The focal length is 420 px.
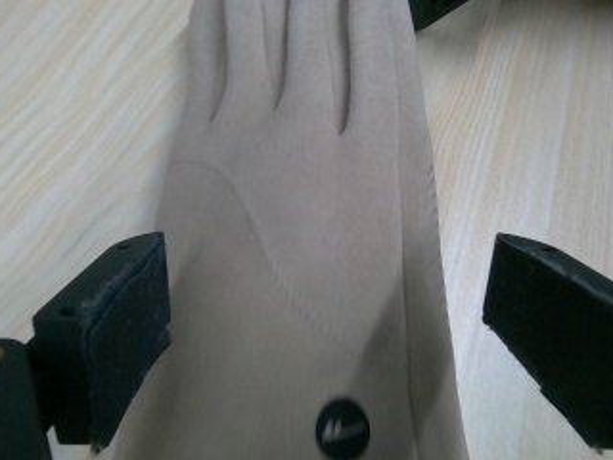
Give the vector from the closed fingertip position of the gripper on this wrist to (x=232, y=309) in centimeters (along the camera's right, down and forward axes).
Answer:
(-2.7, 1.6, 0.7)

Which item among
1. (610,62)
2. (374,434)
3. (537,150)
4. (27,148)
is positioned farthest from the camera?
(610,62)

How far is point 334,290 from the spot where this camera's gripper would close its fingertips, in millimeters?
18

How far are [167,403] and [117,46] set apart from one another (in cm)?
15.1

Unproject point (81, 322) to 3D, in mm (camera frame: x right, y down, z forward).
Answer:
(-33, 14, 60)

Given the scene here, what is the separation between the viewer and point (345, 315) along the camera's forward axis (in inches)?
4.89

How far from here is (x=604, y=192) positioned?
176 millimetres

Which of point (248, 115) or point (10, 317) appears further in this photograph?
point (248, 115)

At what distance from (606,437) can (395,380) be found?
53mm

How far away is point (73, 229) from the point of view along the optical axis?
0.454 feet

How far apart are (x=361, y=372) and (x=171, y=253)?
6.7cm

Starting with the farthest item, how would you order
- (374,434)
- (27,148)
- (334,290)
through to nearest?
1. (27,148)
2. (334,290)
3. (374,434)

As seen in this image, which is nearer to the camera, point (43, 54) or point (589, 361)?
point (589, 361)

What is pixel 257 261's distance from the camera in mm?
131

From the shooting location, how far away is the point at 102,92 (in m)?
0.165

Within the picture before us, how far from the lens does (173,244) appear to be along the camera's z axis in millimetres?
131

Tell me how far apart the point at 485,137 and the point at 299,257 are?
0.104 metres

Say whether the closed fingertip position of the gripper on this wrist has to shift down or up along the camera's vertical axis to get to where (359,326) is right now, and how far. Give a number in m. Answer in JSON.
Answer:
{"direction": "down", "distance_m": 0.021}

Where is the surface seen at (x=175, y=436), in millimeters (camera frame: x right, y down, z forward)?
(-32, 50, 100)

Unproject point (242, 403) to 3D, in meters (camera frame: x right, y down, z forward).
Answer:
(-0.017, 0.045, 0.106)

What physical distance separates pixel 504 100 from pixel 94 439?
0.654ft

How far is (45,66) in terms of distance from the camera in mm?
166

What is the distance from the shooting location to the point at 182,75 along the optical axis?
175 mm

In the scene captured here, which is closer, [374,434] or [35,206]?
[374,434]

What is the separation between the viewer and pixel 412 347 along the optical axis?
4.83 inches

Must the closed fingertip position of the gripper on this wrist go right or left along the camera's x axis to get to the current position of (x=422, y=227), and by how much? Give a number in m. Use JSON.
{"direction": "right", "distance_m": 0.036}

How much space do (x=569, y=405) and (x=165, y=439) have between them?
3.42 inches
